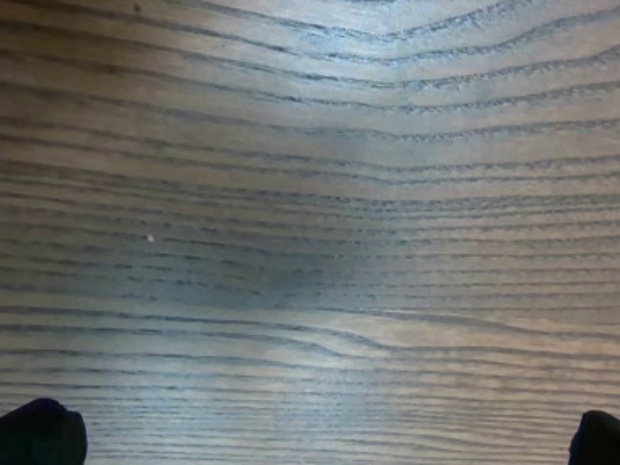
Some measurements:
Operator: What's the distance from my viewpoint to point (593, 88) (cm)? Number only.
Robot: 16
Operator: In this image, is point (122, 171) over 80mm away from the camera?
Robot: yes
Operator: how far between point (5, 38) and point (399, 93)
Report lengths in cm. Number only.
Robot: 10
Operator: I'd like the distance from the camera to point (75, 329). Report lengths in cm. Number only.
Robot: 17
